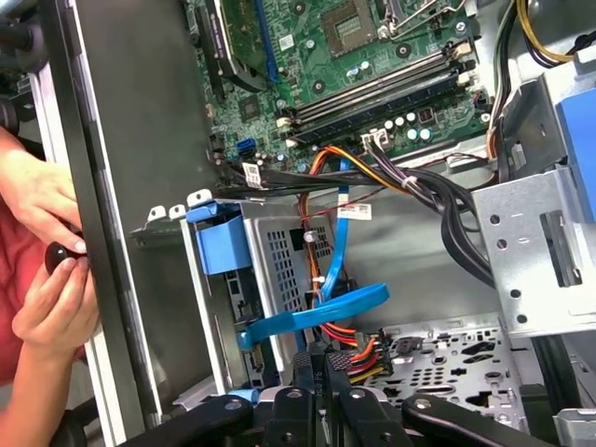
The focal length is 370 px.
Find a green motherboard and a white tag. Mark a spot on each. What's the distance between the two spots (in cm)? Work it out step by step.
Green motherboard: pixel (330, 50), depth ≈ 32.1 cm
White tag: pixel (251, 169), depth ≈ 27.5 cm
Gap in the image plane ≈ 12.8 cm
Depth gap = 32.1 − 27.5 = 4.6 cm
Distance = √(gap in the image plane² + depth gap²) = √(12.8² + 4.6²) = 13.6 cm
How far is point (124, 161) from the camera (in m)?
0.245
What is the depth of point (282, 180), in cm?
27.3
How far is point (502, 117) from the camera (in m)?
0.214
